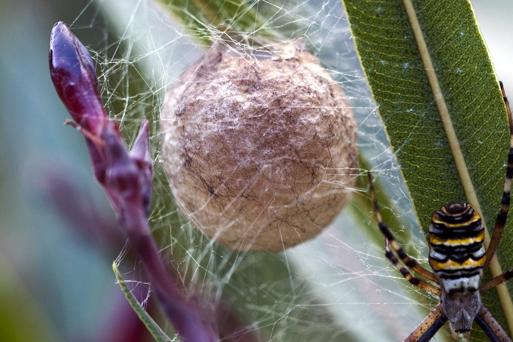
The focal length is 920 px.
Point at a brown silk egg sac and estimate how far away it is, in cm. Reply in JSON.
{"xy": [260, 147], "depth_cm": 9.8}
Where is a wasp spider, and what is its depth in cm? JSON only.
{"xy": [453, 292], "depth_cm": 11.2}
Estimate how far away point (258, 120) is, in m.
0.10
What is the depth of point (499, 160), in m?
0.10
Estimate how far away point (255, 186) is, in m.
0.10
